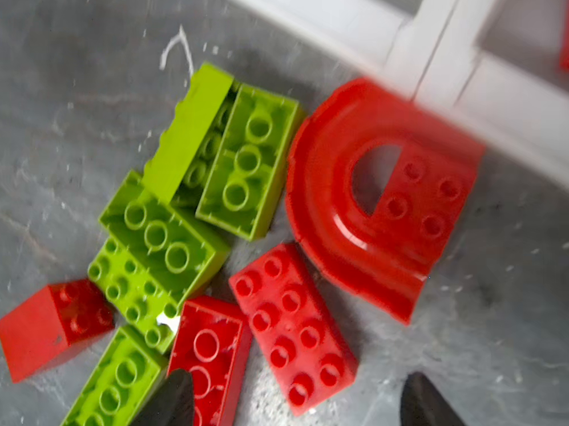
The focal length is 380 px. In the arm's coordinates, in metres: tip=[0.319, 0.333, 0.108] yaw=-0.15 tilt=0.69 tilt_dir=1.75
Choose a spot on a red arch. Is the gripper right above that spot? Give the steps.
Red arch: pixel (376, 253)
Going straight down, the gripper lands at: (347, 316)
Error right in the image ≈ 0.016 m
Error up in the image ≈ 0.028 m
Image right, in the arm's axes = (cos(yaw), sin(yaw)) = (cos(-0.15), sin(-0.15)) = (0.989, -0.149)
Image up, in the arm's axes = (-sin(yaw), cos(yaw)) = (0.149, 0.989)
Move = error right * image right + error up * image up = 0.016 * (0.989, -0.149) + 0.028 * (0.149, 0.989) = (0.020, 0.025) m
New position = tip + move = (0.319, 0.333) + (0.020, 0.025) = (0.339, 0.358) m
Length of the move = sqrt(0.020^2 + 0.025^2) = 0.032 m
Lined up (within 0.02 m)? 0.032 >= 0.02, so no
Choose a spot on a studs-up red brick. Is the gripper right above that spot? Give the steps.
Studs-up red brick: pixel (301, 341)
Going straight down, the gripper lands at: (347, 316)
Error right in the image ≈ -0.017 m
Error up in the image ≈ -0.007 m
Image right, in the arm's axes = (cos(yaw), sin(yaw)) = (cos(-0.15), sin(-0.15)) = (0.989, -0.149)
Image up, in the arm's axes = (-sin(yaw), cos(yaw)) = (0.149, 0.989)
Move = error right * image right + error up * image up = -0.017 * (0.989, -0.149) + (-0.007) * (0.149, 0.989) = (-0.018, -0.004) m
New position = tip + move = (0.319, 0.333) + (-0.018, -0.004) = (0.301, 0.329) m
Length of the move = sqrt((-0.018)^2 + (-0.004)^2) = 0.018 m
Lined up (within 0.02 m)? 0.018 < 0.02, so yes
